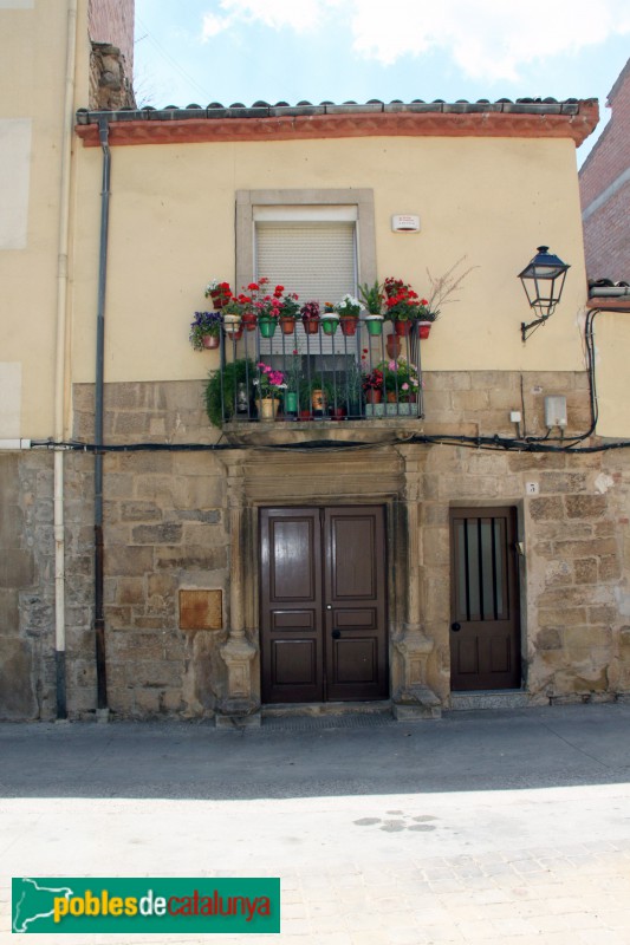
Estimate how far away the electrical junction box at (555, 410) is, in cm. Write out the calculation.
Endpoints: (555, 395), (556, 429)
Physical span ≈ 34.1 cm
Span in the image = sqrt((556 - 555)^2 + (429 - 395)^2) = 34 px
Focal length ≈ 780 px
Depth = focal length * physical span / span in the image = 780 * 34.1 / 34 = 782.3 cm
